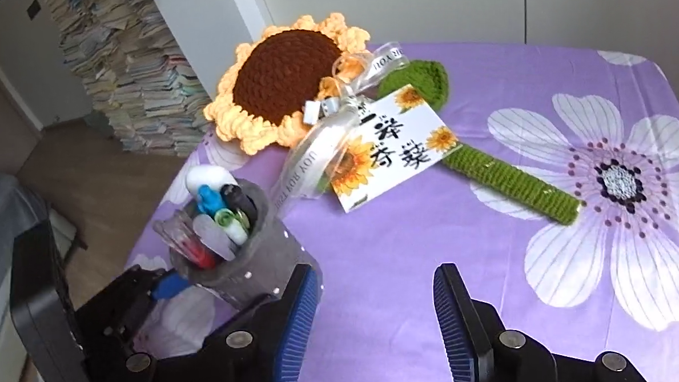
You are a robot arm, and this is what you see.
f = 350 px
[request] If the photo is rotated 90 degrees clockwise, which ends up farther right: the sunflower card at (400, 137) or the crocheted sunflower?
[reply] The crocheted sunflower
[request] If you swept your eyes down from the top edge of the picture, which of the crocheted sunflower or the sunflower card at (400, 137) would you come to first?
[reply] The crocheted sunflower
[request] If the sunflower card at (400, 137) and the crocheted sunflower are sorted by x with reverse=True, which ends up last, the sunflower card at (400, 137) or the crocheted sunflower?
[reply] The crocheted sunflower
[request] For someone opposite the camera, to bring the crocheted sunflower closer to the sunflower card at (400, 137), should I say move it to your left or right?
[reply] Left
